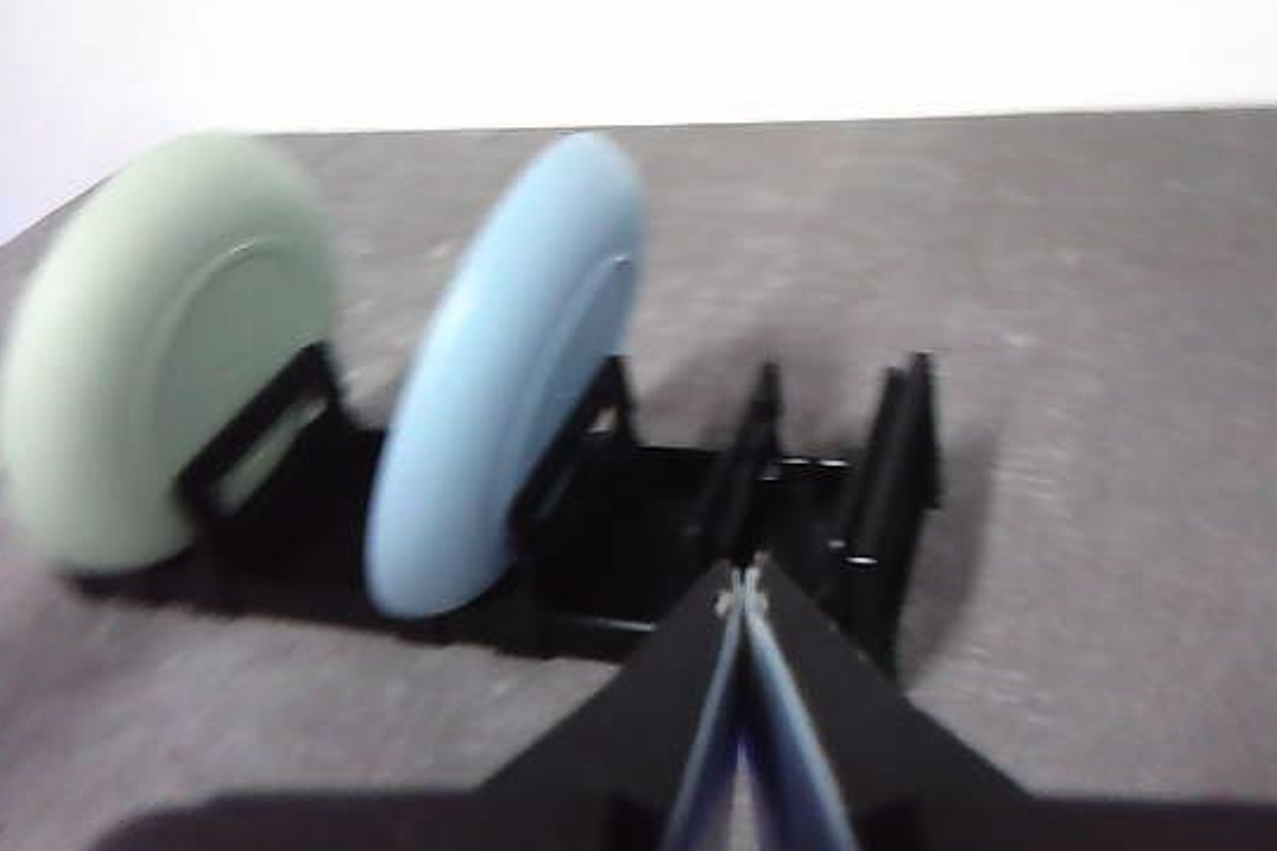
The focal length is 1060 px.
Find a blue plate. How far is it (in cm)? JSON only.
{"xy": [533, 308], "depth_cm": 34.3}
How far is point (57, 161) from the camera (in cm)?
109.7
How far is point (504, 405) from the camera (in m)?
0.346
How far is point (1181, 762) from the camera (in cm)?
35.5
